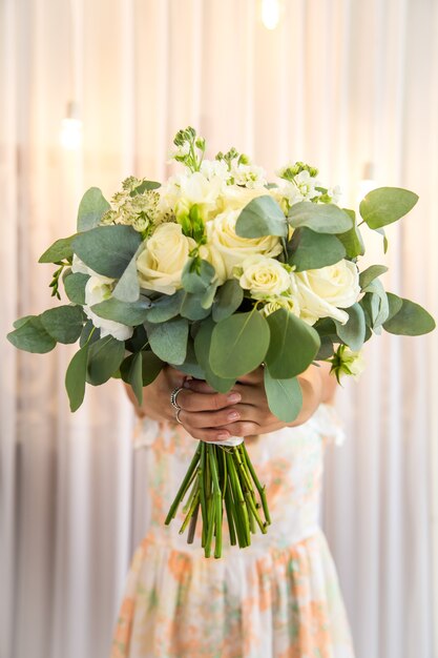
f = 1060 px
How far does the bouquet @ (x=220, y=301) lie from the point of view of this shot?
42.0 in
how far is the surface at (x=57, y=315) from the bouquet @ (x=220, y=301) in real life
8.3 in
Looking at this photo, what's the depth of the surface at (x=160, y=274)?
41.5 in
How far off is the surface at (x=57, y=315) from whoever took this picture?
46.2 in
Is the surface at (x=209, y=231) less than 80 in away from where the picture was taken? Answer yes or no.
Yes
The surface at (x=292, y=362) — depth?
40.5 in
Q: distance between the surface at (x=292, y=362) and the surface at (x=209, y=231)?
6.2 in
